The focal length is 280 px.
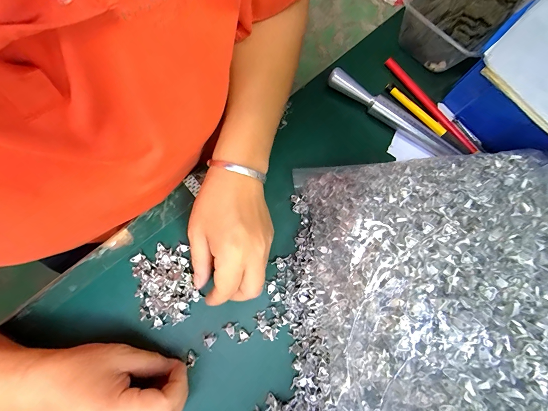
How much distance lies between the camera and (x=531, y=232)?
22.5 centimetres

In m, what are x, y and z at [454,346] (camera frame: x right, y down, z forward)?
(0.125, 0.097, 0.195)

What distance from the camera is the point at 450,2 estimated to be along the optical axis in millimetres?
356

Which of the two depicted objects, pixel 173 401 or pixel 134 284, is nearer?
pixel 173 401

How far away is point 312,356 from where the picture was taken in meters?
0.27

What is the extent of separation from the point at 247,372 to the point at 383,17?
1.70m

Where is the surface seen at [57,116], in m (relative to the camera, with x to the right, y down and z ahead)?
(-0.121, -0.050, 0.157)

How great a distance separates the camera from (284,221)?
0.31 m

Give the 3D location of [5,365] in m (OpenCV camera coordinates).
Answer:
(-0.197, 0.117, 0.207)

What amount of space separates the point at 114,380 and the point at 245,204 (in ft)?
0.55

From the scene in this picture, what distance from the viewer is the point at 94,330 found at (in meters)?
0.28

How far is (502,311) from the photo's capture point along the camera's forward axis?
0.20 m

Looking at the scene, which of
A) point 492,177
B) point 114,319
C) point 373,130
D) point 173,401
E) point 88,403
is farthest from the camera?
point 373,130

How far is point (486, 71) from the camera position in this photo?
0.827 ft

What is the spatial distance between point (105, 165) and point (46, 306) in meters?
0.18

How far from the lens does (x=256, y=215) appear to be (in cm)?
24.3

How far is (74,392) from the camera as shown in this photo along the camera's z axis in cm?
20.0

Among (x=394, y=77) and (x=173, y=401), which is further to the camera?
(x=394, y=77)

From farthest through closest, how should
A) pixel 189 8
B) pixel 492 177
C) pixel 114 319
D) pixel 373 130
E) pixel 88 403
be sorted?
pixel 373 130 > pixel 114 319 > pixel 492 177 > pixel 88 403 > pixel 189 8

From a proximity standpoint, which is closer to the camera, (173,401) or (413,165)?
(173,401)

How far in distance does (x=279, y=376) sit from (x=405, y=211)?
0.20 meters

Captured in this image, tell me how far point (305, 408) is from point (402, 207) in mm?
207

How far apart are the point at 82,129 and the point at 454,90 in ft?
1.26
